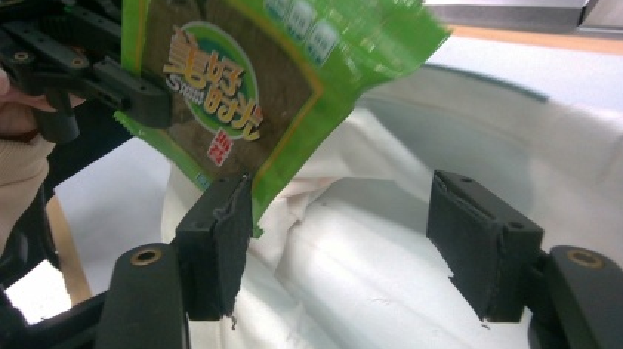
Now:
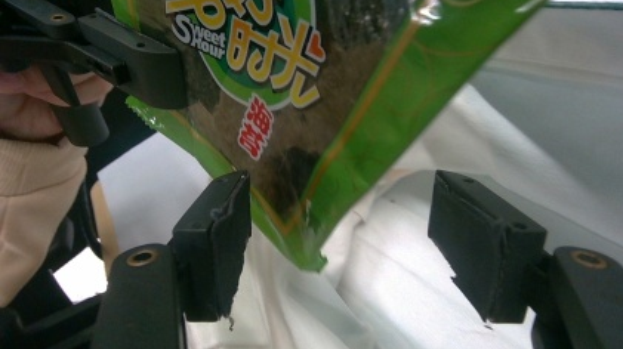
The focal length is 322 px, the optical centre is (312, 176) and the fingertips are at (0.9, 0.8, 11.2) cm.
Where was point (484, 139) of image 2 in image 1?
[381, 153]
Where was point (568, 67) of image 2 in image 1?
[428, 103]
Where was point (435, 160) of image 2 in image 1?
[352, 169]
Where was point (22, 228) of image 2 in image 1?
out of view
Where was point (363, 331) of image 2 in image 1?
[295, 306]
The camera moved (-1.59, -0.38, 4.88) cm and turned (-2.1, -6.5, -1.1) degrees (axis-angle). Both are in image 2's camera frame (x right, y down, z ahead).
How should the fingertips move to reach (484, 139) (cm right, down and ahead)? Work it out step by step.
Same point in image 1: (381, 153)
Lens distortion: small
Without the rotation = (381, 153) rotated by (2.1, 6.5, 1.1) degrees = (421, 142)
Parallax in x = 421 - 484 = -63 px
Pixels from centre = 421 - 312 = 109 px
Depth = (focal length * move right - pixels from centre * move ahead) / parallax = (322 * (-1.59) - 109 * 4.88) / (-63) = (-511.98 - 531.92) / (-63) = -1043.9 / (-63) = 16.6 cm
Right of the camera = (x - centre x) * depth / focal length = (484 - 312) * 16.6 / 322 = 8.9 cm
Down from the camera = (y - centre y) * depth / focal length = (139 - 176) * 16.6 / 322 = -1.9 cm
Offset = (right, down, depth) - fingertips = (8.9, -1.9, 16.6) - (0.9, 0.8, 11.2) = (8.0, -2.7, 5.4) cm
Is that point where the fingertips would close? no
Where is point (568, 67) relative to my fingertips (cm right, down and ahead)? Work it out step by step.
Same point in image 1: (428, 103)
Lens distortion: small
Without the rotation = (428, 103) rotated by (2.1, 6.5, 1.1) degrees = (474, 89)
Parallax in x = 474 - 568 = -94 px
Pixels from centre = 474 - 312 = 162 px
Depth = (focal length * move right - pixels from centre * move ahead) / parallax = (322 * (-1.59) - 162 * 4.88) / (-94) = (-511.98 - 790.56) / (-94) = -1302.54 / (-94) = 13.9 cm
Right of the camera = (x - centre x) * depth / focal length = (568 - 312) * 13.9 / 322 = 11.1 cm
Down from the camera = (y - centre y) * depth / focal length = (67 - 176) * 13.9 / 322 = -4.7 cm
Offset = (right, down, depth) - fingertips = (11.1, -4.7, 13.9) - (0.9, 0.8, 11.2) = (10.2, -5.5, 2.7) cm
Is that point where the fingertips would close? no
